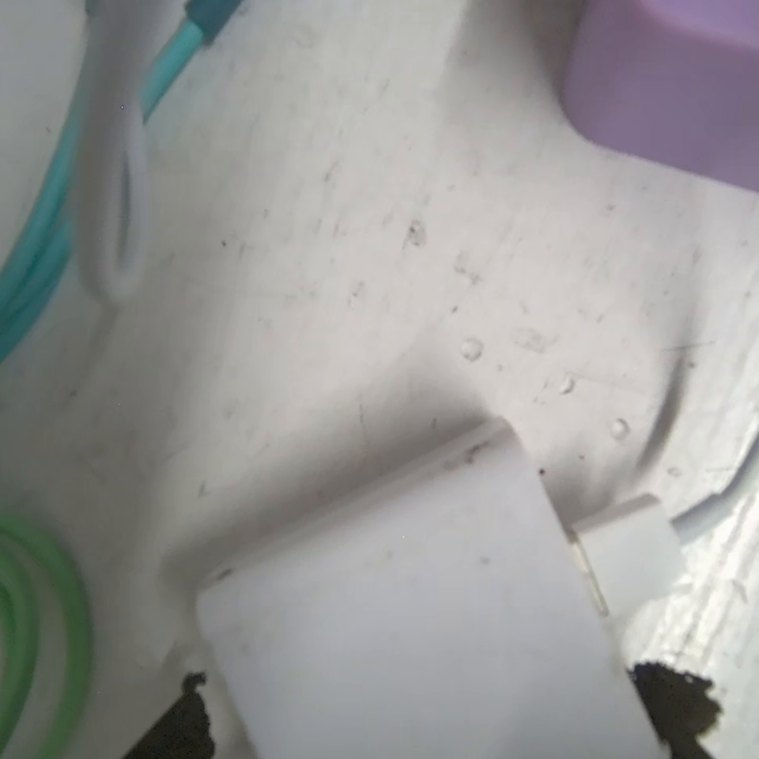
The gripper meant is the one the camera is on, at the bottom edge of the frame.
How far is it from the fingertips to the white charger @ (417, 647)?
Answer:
1.3 inches
